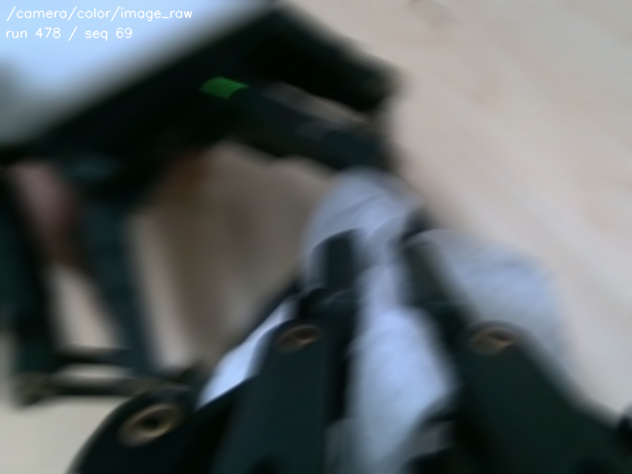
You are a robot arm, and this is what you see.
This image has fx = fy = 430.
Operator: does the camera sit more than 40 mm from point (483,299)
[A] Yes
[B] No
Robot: A
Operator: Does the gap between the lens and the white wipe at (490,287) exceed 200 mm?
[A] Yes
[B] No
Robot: B
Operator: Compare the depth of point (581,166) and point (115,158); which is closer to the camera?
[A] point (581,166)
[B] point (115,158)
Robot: B
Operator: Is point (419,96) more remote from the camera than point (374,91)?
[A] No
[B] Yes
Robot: B
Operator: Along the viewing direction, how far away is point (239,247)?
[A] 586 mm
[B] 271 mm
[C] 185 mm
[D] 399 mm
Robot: C
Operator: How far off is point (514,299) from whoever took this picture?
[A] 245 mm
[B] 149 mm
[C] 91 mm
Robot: C
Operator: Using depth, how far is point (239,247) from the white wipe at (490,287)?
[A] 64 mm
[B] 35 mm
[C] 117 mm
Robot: C
